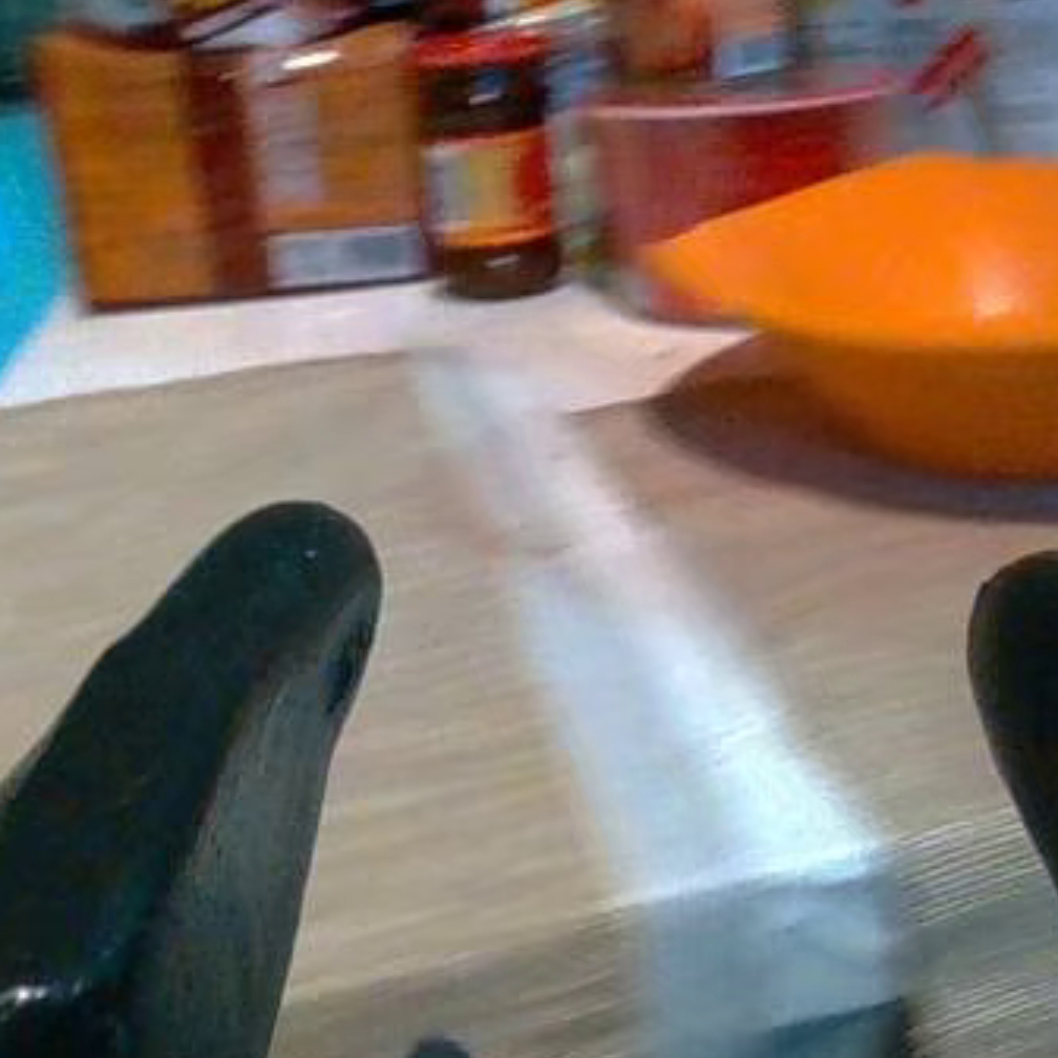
[INFO] the dark jar breadth: 52 mm
[INFO] the dark jar depth (from camera): 533 mm
[INFO] the dark jar overall length: 107 mm
